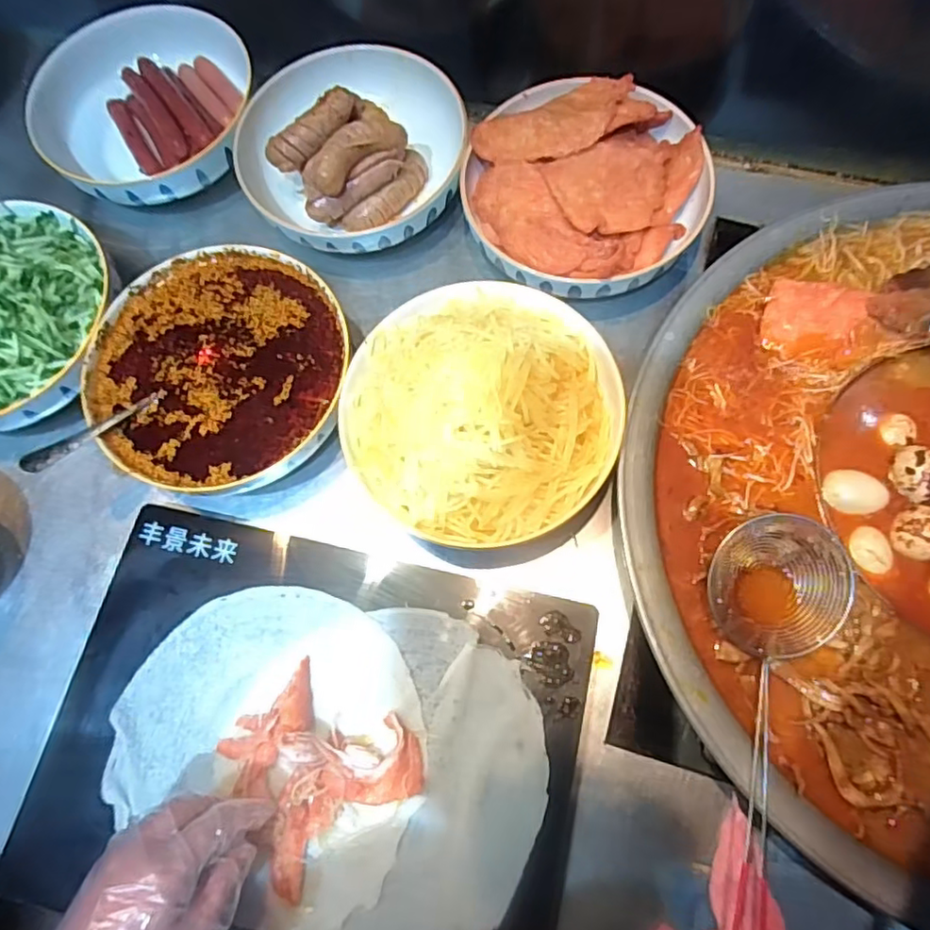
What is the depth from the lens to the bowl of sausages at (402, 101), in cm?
60.3
